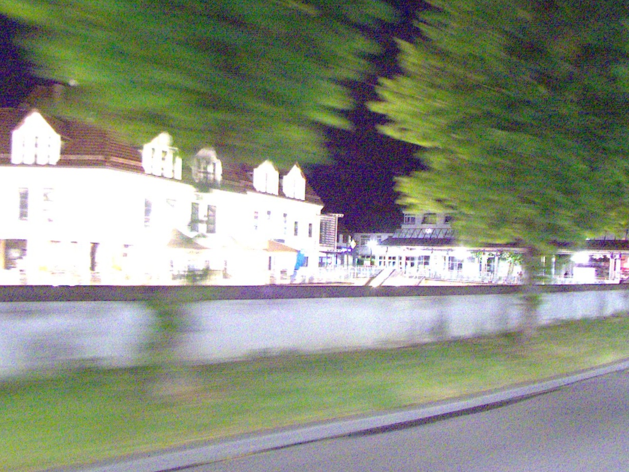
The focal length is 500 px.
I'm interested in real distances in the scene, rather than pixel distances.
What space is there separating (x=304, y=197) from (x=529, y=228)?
133ft

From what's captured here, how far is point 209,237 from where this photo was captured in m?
4.95

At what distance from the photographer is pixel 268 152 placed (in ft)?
15.4

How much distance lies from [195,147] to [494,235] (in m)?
8.82

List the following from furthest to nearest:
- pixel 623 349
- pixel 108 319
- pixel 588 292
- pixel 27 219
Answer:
pixel 27 219, pixel 588 292, pixel 623 349, pixel 108 319

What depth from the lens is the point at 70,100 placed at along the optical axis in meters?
3.74

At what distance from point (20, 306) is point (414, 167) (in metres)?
6.96

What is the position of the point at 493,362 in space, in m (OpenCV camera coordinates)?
(2.54, 1.75, 7.27)

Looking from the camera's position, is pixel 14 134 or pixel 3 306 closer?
pixel 3 306

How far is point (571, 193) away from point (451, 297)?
347 cm

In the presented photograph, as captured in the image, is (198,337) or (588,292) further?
(588,292)

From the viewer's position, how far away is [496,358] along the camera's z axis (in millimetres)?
7691

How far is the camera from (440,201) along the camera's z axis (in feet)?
34.2

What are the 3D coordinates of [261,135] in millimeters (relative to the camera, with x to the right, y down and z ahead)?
(-500, -901, 4676)

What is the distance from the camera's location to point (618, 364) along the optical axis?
8.22 metres

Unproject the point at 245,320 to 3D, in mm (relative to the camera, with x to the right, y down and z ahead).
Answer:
(-1038, 1214, 7362)

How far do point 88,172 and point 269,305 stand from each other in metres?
26.7

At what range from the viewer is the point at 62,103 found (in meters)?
3.71

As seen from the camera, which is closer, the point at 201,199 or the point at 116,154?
the point at 201,199

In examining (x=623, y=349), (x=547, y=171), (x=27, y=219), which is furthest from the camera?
(x=27, y=219)

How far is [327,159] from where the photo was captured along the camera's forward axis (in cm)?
580

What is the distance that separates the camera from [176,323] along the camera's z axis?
16.4 feet

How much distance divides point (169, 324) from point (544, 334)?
8339mm
